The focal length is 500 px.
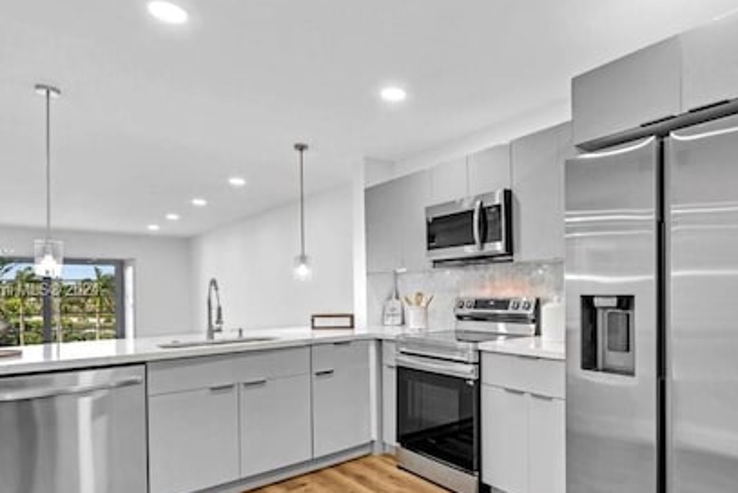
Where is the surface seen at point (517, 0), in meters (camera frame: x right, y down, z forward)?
(0.64, -1.02, 2.11)

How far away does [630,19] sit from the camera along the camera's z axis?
218cm

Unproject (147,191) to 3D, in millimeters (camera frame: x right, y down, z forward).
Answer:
(-2402, -579, 6141)

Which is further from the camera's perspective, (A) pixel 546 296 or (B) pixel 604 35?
(A) pixel 546 296

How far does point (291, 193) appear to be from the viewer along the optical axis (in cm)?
627

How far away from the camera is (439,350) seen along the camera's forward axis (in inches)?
122

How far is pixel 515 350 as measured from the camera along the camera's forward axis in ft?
8.37

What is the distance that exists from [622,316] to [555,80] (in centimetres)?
158

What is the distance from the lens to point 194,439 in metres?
3.05

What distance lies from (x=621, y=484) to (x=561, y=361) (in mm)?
656

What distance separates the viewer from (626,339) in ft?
6.23

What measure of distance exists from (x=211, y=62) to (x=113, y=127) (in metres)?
1.50

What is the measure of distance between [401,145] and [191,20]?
2.09m

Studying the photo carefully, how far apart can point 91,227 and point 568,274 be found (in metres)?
8.40

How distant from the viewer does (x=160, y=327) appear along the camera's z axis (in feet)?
32.2

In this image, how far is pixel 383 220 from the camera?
4.25 meters

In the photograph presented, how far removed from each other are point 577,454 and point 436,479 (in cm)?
134

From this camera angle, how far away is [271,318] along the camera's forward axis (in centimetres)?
731

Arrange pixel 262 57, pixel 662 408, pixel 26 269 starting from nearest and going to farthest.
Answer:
pixel 662 408 → pixel 262 57 → pixel 26 269

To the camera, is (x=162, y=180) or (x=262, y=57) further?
(x=162, y=180)

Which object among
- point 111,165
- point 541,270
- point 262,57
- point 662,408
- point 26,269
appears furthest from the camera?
point 26,269

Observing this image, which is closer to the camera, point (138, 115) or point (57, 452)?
point (57, 452)

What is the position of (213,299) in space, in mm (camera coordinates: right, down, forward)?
(-1049, 394, 3669)
